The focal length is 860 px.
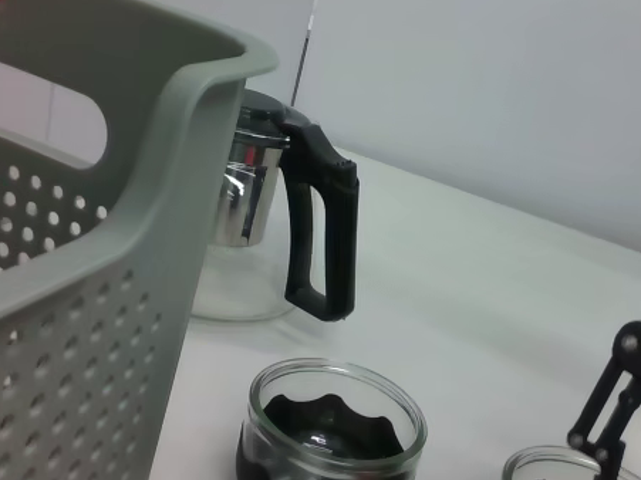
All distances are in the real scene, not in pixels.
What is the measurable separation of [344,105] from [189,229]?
658 mm

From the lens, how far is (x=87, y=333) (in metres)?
0.206

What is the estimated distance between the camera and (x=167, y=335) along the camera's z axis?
25.2 centimetres

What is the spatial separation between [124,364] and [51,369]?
0.036 meters

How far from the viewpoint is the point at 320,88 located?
2.893ft

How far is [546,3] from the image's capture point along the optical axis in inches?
30.68

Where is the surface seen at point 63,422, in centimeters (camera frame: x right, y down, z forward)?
(-6.1, 4.3, 21.2)

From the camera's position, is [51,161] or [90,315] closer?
[90,315]

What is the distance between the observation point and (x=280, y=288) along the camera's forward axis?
1.677 ft

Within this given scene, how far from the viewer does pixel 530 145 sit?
0.825 metres

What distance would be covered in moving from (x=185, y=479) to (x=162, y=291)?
158mm

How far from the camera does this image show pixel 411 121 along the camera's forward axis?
860 millimetres

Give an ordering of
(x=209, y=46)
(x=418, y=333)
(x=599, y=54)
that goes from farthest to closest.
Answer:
1. (x=599, y=54)
2. (x=418, y=333)
3. (x=209, y=46)

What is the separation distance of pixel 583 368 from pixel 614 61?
0.345 metres

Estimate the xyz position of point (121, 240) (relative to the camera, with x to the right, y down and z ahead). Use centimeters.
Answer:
(-4.4, 0.0, 19.3)

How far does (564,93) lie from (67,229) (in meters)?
0.596

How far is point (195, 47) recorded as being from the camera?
0.270 m

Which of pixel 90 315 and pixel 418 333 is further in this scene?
pixel 418 333

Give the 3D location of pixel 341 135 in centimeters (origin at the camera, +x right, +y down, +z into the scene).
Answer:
(2.2, -10.8, 89.1)

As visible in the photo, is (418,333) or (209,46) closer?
(209,46)

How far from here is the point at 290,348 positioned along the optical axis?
1.601 feet

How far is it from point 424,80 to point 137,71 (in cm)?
58.9

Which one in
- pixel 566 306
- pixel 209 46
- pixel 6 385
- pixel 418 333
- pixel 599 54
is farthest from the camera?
pixel 599 54
